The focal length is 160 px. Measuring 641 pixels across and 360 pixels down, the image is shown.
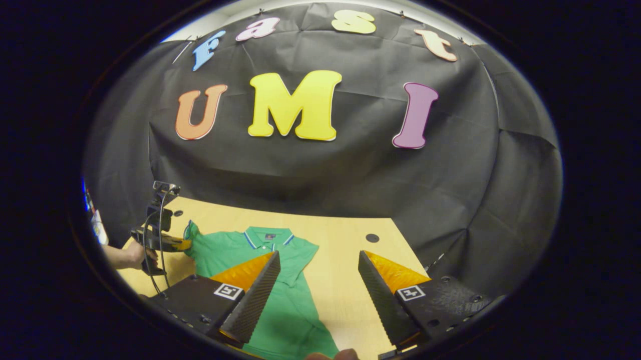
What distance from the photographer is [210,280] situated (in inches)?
2.53

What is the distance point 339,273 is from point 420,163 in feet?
1.853

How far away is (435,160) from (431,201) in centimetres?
20.7

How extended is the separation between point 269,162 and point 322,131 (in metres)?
0.251

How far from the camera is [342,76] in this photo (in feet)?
1.495

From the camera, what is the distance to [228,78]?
45.9 centimetres

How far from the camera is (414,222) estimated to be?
2.112 feet

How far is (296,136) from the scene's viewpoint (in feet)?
1.865

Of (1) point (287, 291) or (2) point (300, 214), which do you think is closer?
(1) point (287, 291)

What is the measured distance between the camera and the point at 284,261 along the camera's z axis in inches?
16.19

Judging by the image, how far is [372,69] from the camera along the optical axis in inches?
17.06

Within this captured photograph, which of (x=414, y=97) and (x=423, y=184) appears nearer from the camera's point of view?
(x=414, y=97)

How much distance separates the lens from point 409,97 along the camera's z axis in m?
0.454

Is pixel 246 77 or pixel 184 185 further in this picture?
pixel 184 185

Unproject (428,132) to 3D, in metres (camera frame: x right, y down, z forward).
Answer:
(0.430, -0.237, 0.506)

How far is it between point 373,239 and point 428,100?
666mm

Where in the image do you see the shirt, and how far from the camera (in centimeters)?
(235, 250), 40.4 centimeters

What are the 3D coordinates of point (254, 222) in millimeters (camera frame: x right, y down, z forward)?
(-266, 174, 580)
